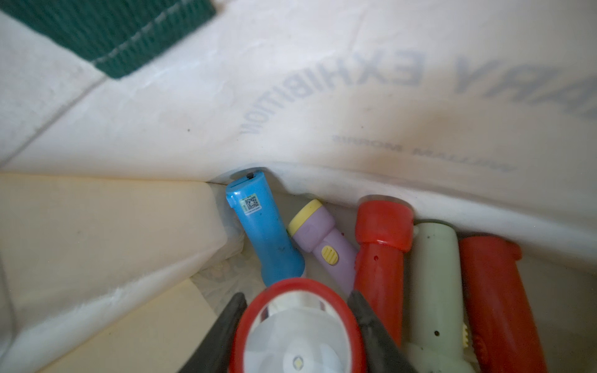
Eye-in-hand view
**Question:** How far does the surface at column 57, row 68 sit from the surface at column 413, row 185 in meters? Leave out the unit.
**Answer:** 0.156

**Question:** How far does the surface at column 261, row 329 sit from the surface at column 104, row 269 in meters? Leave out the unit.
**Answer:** 0.079

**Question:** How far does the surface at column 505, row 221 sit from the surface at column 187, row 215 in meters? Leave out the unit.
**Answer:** 0.210

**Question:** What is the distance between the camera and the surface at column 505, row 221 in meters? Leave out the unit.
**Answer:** 0.131

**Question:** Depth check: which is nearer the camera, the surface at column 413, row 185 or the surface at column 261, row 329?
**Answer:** surface at column 261, row 329

